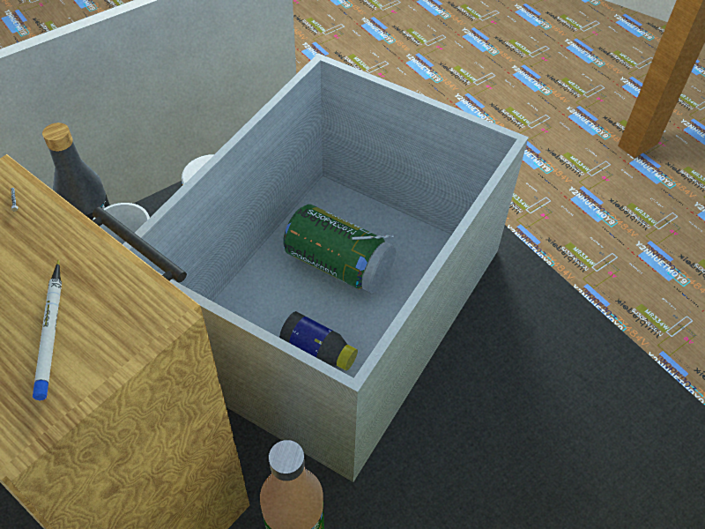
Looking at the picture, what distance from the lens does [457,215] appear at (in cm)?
106.2

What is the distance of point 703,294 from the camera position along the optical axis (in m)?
2.009

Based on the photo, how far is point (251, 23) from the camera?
133.1cm

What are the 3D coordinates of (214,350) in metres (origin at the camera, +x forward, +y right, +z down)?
(0.820, -0.149, 0.093)

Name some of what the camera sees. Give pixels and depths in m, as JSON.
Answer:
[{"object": "jar", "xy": [338, 249], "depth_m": 0.991}]

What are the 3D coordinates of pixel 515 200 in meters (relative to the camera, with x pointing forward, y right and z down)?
(2.202, 0.471, -0.185)

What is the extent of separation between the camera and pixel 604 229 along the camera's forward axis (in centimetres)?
214.1

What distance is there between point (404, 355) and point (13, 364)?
1.368 ft

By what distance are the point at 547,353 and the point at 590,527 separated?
224 mm

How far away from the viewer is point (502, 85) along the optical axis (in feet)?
8.241

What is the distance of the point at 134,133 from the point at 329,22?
1540mm

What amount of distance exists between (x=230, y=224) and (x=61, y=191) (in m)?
0.210

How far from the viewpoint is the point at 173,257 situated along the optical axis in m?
0.881

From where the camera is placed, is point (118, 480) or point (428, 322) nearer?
point (118, 480)

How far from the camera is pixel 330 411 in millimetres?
766

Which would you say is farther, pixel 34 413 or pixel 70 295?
pixel 70 295

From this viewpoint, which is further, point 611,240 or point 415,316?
point 611,240

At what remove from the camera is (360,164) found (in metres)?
1.097
